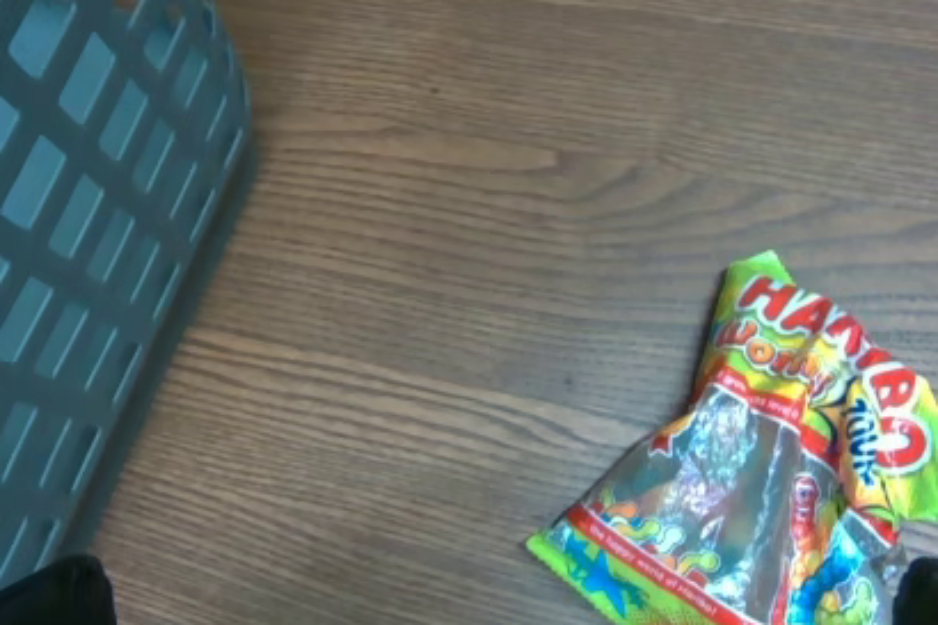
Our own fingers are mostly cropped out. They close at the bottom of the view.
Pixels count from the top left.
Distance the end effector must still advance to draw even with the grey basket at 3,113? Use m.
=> 0.133 metres
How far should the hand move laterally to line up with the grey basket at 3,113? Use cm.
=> Left by 13.1 centimetres
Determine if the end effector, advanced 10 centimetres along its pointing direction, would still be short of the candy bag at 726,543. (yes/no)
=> Yes
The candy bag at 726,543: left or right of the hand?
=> Right
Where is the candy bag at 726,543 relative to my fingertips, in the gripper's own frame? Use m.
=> Right by 0.084 metres; down by 0.112 metres; forward by 0.136 metres
